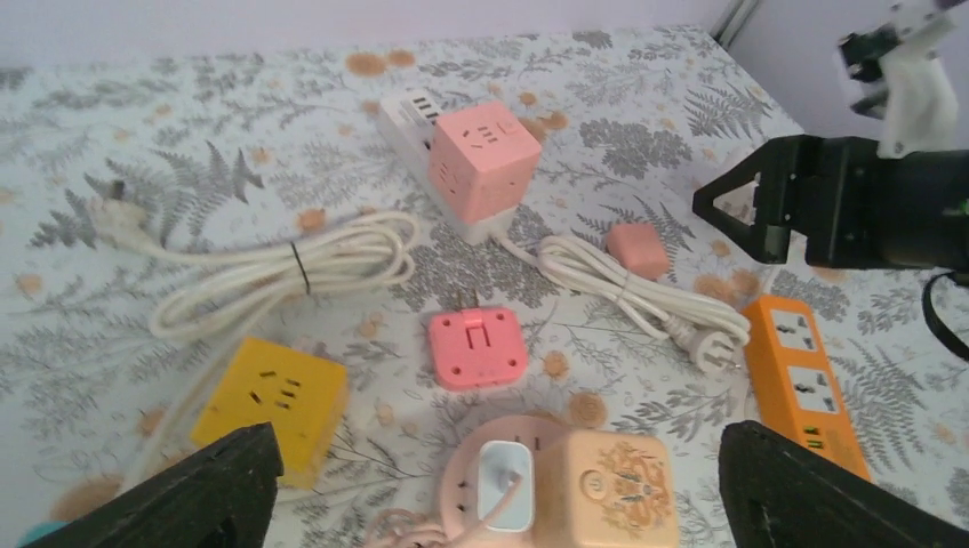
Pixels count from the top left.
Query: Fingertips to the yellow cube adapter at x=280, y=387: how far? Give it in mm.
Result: roughly 200 mm
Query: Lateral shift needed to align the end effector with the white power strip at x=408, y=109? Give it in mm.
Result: left 77 mm
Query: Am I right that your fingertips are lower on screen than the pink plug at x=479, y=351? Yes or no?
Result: yes
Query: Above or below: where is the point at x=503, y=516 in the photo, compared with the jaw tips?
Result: below
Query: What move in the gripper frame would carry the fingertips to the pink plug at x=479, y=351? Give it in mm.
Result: left 10 mm; down 123 mm; forward 216 mm
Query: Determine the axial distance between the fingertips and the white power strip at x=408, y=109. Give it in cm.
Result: roughly 39.0 cm
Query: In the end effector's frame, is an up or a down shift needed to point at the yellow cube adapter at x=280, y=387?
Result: down
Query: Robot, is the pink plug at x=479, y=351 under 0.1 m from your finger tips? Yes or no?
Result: no
